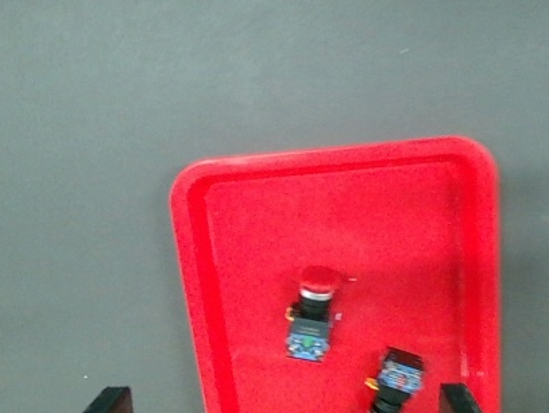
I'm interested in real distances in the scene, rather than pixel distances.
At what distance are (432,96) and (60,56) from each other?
309mm

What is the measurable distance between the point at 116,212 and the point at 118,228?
1.5cm

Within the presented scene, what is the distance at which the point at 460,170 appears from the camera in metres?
0.427

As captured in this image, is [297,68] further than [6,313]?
No

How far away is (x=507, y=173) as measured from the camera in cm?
43.2

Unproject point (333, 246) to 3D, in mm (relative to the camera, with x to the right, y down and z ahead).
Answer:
(53, 35, 460)

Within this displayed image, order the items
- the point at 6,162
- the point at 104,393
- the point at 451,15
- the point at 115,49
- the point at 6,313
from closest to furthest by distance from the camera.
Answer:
the point at 104,393, the point at 451,15, the point at 115,49, the point at 6,162, the point at 6,313

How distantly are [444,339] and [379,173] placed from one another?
168mm

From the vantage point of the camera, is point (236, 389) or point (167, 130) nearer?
point (167, 130)

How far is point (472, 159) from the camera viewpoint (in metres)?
0.409

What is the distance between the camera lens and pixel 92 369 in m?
0.514

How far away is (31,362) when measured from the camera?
0.519m

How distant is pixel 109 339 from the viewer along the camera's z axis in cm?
50.5

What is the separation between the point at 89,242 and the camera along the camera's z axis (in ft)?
1.589

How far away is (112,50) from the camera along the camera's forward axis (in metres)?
0.444

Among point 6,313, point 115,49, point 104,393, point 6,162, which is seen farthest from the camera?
point 6,313

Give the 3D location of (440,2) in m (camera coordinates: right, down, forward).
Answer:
(0.132, -0.162, 0.408)

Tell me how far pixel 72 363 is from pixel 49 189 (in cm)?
17.0

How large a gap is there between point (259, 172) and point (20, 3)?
23.5 centimetres

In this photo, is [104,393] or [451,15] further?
[451,15]

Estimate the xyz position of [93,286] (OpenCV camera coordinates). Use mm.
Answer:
(-165, 74, 494)

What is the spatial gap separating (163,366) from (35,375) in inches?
5.01

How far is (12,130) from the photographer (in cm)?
46.8
